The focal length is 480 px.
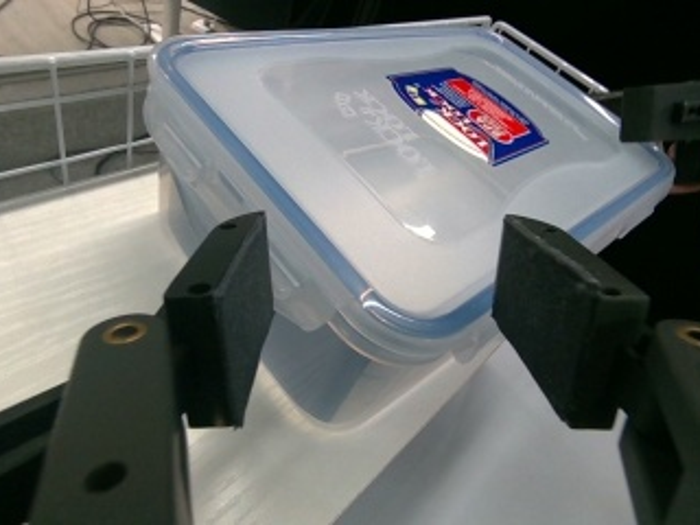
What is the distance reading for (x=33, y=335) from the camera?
0.333 metres

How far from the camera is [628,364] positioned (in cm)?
7.6

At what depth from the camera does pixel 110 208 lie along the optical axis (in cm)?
43.0

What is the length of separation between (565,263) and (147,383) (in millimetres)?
72

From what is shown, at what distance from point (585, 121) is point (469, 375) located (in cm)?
23.1

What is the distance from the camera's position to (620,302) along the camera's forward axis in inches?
2.96

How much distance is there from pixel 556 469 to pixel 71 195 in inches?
19.36

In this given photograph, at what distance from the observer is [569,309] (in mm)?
83

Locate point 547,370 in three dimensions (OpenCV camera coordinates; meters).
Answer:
(0.038, 0.021, 0.090)

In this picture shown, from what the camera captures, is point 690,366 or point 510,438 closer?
point 690,366

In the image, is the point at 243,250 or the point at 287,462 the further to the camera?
the point at 287,462

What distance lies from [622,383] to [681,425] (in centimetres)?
1.8

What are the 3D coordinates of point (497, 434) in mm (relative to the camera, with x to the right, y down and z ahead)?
(127, 148, 408)

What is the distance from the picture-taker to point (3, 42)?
1.541 meters

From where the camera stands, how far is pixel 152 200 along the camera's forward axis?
0.453 metres

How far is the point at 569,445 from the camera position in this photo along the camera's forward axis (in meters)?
0.426
